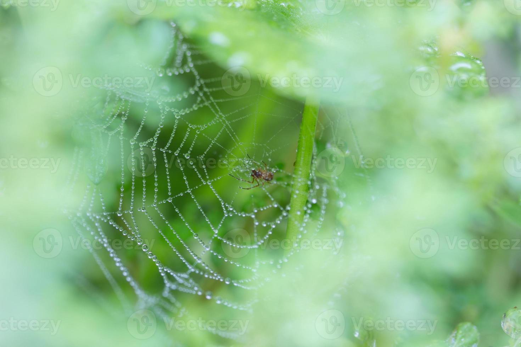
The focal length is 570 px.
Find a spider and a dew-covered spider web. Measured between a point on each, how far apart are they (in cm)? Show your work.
Spider: at (258, 175), depth ≈ 14.6 cm
Dew-covered spider web: at (191, 186), depth ≈ 14.7 cm
Gap in the image plane ≈ 1.7 cm
Depth gap = 14.7 − 14.6 = 0.1 cm
Straight-line distance = √(gap in the image plane² + depth gap²) = √(1.7² + 0.1²) = 1.7 cm
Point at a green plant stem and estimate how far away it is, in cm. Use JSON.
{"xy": [302, 168], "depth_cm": 11.6}
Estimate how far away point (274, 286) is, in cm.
13.4
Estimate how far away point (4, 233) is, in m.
0.14
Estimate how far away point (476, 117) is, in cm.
13.0
